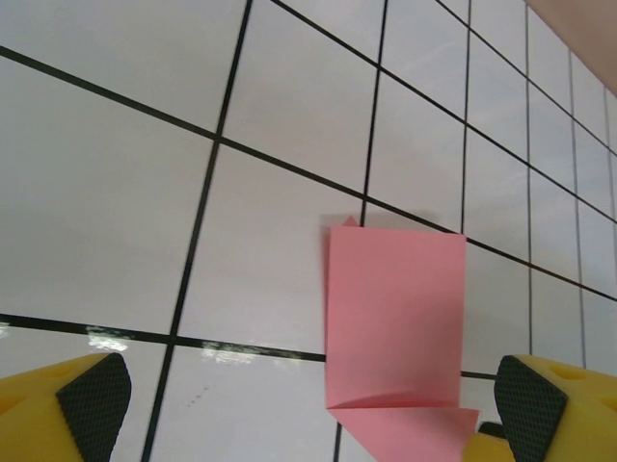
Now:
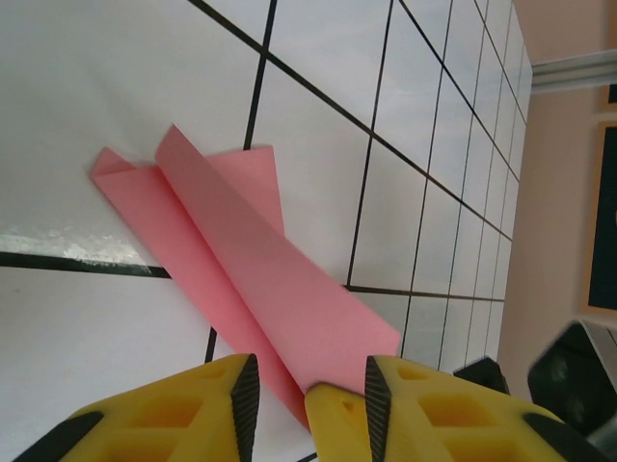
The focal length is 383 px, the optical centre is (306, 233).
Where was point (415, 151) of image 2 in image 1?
[510, 245]
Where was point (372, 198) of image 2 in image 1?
[470, 291]
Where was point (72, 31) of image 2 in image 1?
[255, 215]
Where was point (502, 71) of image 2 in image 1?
[608, 151]
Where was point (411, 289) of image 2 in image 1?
hidden
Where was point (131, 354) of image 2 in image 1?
[287, 414]
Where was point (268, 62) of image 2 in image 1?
[368, 203]
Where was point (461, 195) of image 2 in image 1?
[578, 279]
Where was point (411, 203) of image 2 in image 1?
[514, 292]
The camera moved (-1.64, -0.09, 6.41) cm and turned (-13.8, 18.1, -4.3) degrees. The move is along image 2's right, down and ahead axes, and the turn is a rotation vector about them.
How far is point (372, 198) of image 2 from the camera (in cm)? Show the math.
In image 1: (470, 291)
Lens distortion: small
Without the rotation = (470, 291) rotated by (13.8, -18.1, 4.3) degrees = (338, 203)
Disparity in x = 338 - 372 = -34 px
Pixels from centre = 338 - 306 = 32 px
Depth = (focal length * move right - pixels from centre * move ahead) / disparity = (383 * (-1.64) - 32 * 6.41) / (-34) = (-628.12 - 205.12) / (-34) = -833.24 / (-34) = 24.5 cm
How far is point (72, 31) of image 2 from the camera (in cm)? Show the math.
In image 1: (255, 215)
Lens distortion: small
Without the rotation = (255, 215) rotated by (13.8, -18.1, 4.3) degrees = (121, 103)
Disparity in y = 103 - 31 = 72 px
Pixels from centre = 103 - 233 = -130 px
Depth = (focal length * move down - pixels from centre * move ahead) / disparity = (383 * (-0.09) - (-130) * 6.41) / 72 = (-34.47 - (-833.3)) / 72 = 798.83 / 72 = 11.1 cm
